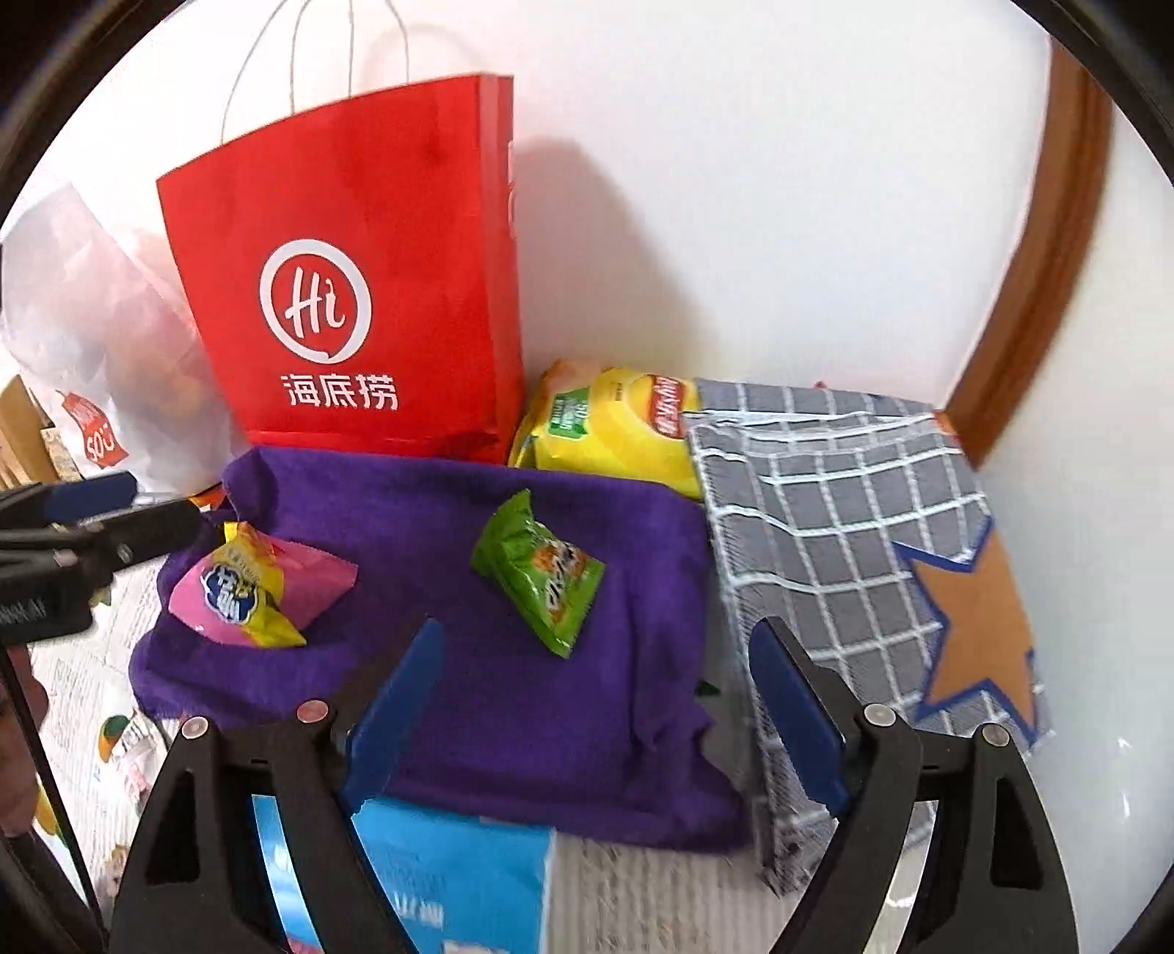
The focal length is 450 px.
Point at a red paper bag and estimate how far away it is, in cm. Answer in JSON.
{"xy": [353, 279], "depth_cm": 19.7}
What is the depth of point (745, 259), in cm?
30.6
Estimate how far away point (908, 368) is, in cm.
36.6
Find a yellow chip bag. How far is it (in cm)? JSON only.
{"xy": [617, 434], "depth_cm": 31.1}
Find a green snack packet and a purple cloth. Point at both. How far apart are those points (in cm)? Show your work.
Green snack packet: at (544, 573), depth ≈ 24.0 cm
Purple cloth: at (470, 661), depth ≈ 23.7 cm
Gap across the image ≈ 6.7 cm
Depth gap = 24.0 - 23.7 = 0.3 cm
Straight-line distance = √(gap across the image² + depth gap²) = √(6.7² + 0.3²) = 6.7 cm
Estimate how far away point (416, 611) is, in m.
0.253
